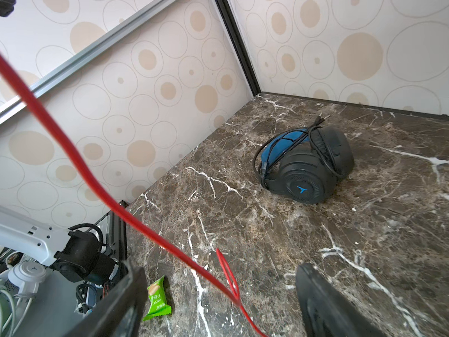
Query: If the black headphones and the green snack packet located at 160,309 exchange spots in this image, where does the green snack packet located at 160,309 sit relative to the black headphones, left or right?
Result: right
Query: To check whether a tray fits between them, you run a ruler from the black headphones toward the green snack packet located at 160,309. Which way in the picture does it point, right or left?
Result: left
